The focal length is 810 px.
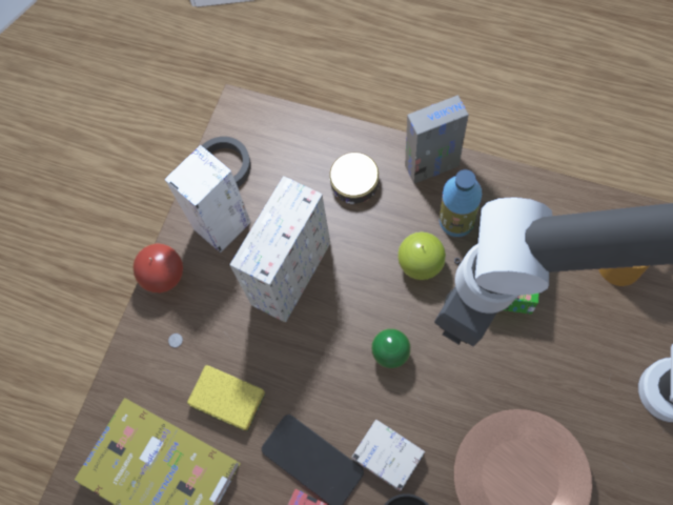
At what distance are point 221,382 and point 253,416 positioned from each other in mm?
74

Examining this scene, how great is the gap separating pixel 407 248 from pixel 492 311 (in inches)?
15.74

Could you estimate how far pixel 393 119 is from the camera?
2259mm

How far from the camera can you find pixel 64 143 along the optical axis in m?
2.294

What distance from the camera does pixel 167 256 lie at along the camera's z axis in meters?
1.308

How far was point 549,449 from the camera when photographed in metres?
1.227

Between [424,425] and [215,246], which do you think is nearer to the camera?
[424,425]

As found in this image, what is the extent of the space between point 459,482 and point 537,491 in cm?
11.9

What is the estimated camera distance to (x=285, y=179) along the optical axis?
1203 mm

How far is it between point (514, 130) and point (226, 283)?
1.164 metres

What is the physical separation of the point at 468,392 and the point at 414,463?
0.472ft

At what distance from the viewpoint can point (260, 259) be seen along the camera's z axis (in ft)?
3.805

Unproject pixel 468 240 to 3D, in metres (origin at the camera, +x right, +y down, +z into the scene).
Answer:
(0.222, -0.020, 1.361)

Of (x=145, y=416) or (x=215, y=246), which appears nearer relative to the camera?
(x=145, y=416)

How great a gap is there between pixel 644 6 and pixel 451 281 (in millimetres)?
1439

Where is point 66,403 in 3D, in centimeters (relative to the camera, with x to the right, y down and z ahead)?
(-68.0, 38.1, 202.4)

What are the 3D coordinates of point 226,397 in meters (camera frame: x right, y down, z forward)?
(-0.173, 0.227, 1.265)

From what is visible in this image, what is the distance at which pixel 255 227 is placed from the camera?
1178 millimetres

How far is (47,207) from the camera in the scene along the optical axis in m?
2.224

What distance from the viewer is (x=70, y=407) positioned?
2020mm
